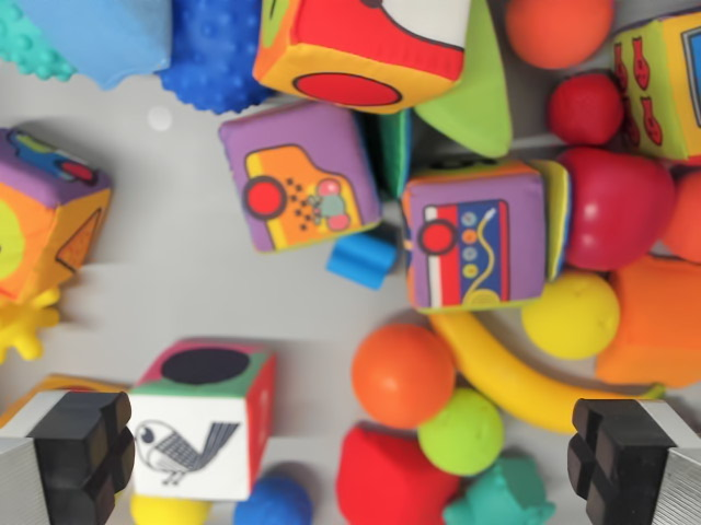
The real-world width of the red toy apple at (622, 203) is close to 6.3 centimetres.
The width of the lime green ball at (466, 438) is 5.9 centimetres.
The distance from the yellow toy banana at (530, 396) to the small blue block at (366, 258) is 15.4 centimetres.
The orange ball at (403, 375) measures 6.9 centimetres across.
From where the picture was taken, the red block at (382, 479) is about 41.1 centimetres away.
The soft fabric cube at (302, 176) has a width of 7.3 centimetres.
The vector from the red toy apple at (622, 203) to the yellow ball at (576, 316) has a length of 7.9 centimetres.
